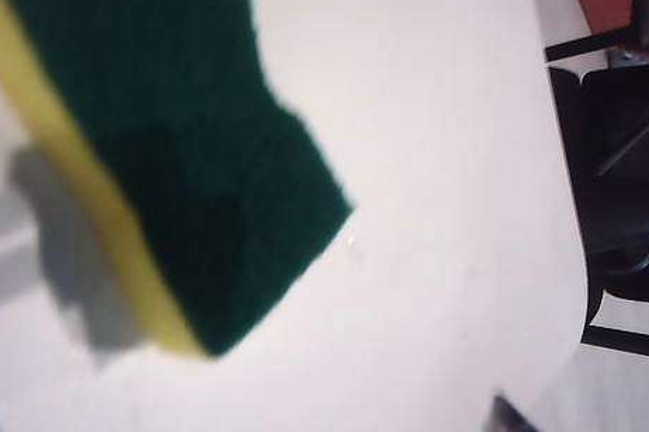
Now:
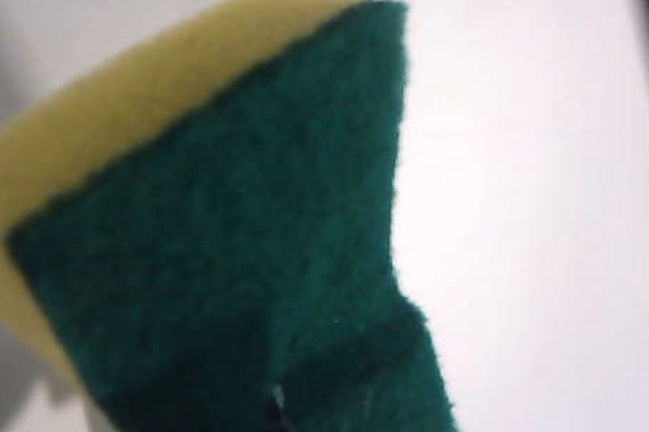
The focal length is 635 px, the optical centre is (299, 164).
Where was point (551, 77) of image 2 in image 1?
[476, 47]
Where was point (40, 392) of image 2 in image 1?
hidden
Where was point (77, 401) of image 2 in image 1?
hidden
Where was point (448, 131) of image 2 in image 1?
[406, 60]
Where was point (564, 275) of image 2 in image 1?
[479, 204]
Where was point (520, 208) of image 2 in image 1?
[451, 139]
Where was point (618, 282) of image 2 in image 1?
[518, 226]
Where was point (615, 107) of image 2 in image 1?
[519, 87]
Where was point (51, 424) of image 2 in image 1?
hidden
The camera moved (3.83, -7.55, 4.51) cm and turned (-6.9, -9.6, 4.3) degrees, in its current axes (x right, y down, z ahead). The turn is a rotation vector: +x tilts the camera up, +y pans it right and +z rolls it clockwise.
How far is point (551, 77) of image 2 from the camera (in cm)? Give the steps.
In image 1: (476, 47)
Lens distortion: small
With the camera's turn undone = (476, 47) rotated by (6.9, 9.6, -4.3) degrees = (592, -63)
Disparity in y = -63 - 77 = -140 px
Pixels from centre = -63 - 164 = -227 px
Depth = (focal length * move down - pixels from centre * move ahead) / disparity = (635 * (-7.55) - (-227) * 4.51) / (-140) = (-4794.25 - (-1023.77)) / (-140) = -3770.48 / (-140) = 26.9 cm
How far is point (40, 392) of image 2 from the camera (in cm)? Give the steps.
In image 1: hidden, so can't triangulate
Depth by eye ~ 14.2 cm
